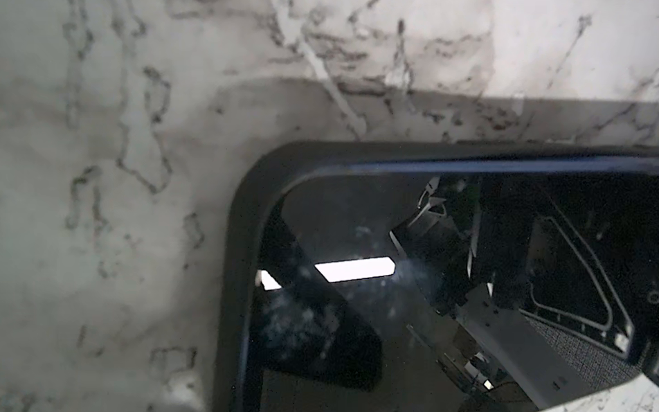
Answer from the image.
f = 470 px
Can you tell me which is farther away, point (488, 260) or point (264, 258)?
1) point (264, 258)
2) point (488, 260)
2) point (488, 260)
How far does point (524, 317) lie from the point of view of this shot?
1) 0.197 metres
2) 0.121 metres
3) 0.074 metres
2) 0.121 metres
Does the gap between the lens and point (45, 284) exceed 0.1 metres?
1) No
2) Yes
1) No
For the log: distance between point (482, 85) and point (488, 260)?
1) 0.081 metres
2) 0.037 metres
2) 0.037 metres
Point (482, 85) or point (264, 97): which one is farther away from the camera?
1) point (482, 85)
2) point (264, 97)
1) point (482, 85)
